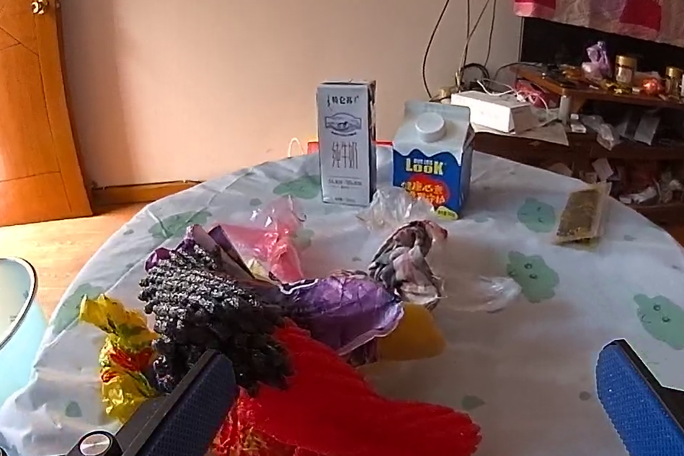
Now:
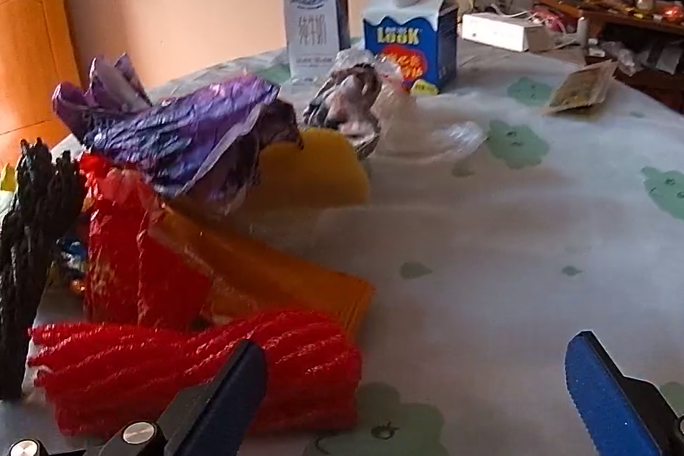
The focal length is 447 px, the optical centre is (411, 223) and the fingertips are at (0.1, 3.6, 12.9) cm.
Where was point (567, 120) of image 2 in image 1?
[571, 248]
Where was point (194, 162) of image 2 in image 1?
[329, 348]
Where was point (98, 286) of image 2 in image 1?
[249, 448]
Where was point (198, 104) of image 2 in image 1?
[326, 302]
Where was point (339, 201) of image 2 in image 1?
[421, 355]
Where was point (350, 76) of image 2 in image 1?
[414, 243]
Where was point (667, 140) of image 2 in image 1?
[653, 263]
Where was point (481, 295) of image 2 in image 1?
[523, 419]
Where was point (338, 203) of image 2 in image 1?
[419, 356]
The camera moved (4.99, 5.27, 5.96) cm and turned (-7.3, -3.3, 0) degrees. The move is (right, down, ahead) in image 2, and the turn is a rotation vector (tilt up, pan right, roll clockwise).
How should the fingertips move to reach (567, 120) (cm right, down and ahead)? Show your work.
Match in image 1: (571, 248)
Lens distortion: too large to triangulate
Estimated depth ≈ 32.3 cm
Right of the camera ≈ 12.1 cm
Down from the camera ≈ -8.0 cm
Offset = (right, down, depth) − fingertips = (12.1, -8.0, 32.3) − (0.1, 3.6, 12.9) = (12.0, -11.6, 19.4) cm
Is that point where the fingertips would close? no
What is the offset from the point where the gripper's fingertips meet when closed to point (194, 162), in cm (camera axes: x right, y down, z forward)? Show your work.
Match in image 1: (329, 348)
Lens distortion: too large to triangulate
Estimated depth ≈ 14.1 cm
Right of the camera ≈ -7.5 cm
Down from the camera ≈ -2.1 cm
Offset = (right, down, depth) − fingertips = (-7.5, -2.1, 14.1) − (0.1, 3.6, 12.9) = (-7.6, -5.7, 1.2) cm
Is that point where the fingertips would close? no
